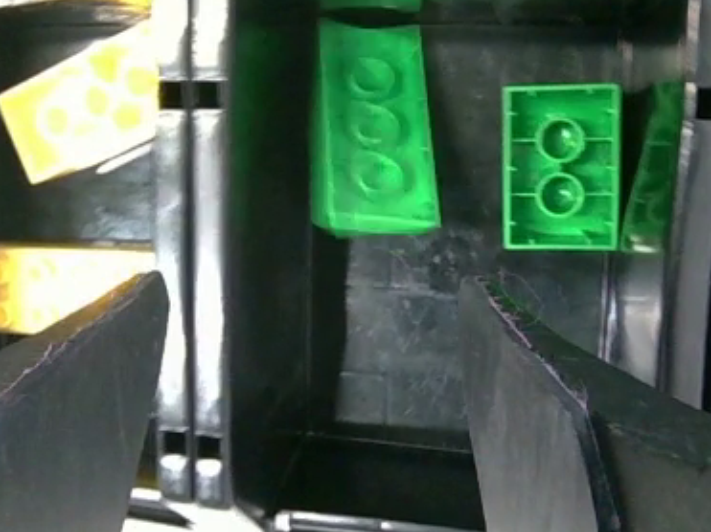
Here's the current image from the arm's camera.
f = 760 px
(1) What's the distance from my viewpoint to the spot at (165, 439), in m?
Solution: The camera is 0.195 meters from the spot at (165, 439).
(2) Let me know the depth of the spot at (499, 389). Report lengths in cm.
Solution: About 11.1 centimeters.
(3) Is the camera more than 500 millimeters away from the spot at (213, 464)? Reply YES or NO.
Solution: NO
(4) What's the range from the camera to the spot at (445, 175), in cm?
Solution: 24.2 centimeters or so.
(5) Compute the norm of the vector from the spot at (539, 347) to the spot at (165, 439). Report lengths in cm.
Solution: Looks like 12.1 centimeters.
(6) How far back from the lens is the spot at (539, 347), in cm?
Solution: 10.5 centimeters, roughly.
